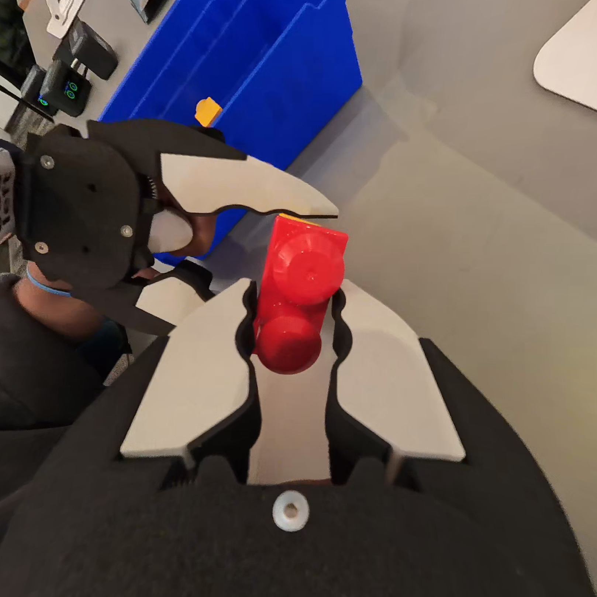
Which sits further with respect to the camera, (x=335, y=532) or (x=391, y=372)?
(x=391, y=372)

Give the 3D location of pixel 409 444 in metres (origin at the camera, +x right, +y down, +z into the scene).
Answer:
(0.024, 0.031, 0.063)

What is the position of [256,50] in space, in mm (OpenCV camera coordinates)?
(-55, -329, 403)

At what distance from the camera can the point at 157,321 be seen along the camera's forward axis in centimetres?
16.5

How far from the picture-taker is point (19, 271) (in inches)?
98.00

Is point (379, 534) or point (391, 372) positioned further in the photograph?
point (391, 372)

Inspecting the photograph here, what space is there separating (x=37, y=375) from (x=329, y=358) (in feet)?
0.99

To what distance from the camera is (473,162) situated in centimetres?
24.2

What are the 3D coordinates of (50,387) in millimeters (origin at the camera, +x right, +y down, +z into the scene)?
(-263, 95, 311)

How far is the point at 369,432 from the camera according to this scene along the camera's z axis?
0.07m

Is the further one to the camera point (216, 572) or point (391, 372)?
point (391, 372)

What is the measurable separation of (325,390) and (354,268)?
0.369 ft

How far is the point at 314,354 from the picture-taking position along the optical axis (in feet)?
0.39

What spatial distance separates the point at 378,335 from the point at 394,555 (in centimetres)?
5.8

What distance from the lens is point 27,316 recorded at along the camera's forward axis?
0.30 meters

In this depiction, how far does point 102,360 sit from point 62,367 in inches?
4.09

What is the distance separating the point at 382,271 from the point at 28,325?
1.164 feet

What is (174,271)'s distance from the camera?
0.16m

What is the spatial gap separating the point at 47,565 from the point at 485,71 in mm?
369

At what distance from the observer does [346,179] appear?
0.30 meters

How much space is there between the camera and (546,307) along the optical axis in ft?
0.65
